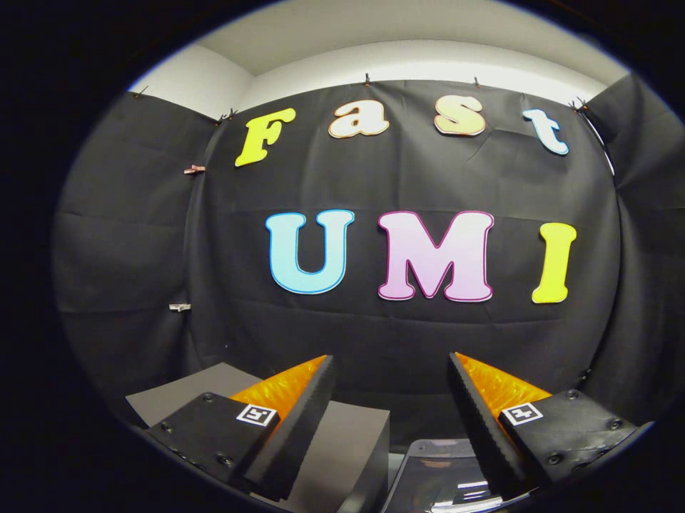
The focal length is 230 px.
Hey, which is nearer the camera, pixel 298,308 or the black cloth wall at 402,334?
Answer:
black cloth wall at 402,334
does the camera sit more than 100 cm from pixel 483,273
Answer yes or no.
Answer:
No.
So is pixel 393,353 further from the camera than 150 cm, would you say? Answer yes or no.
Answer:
No.
